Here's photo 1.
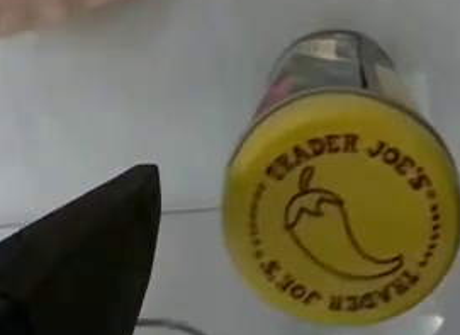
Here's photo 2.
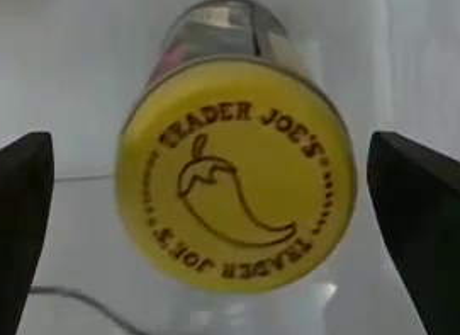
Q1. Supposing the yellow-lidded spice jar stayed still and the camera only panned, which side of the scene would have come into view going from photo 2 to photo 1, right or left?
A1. left

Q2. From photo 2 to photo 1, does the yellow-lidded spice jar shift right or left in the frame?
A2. right

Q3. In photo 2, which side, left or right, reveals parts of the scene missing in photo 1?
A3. right

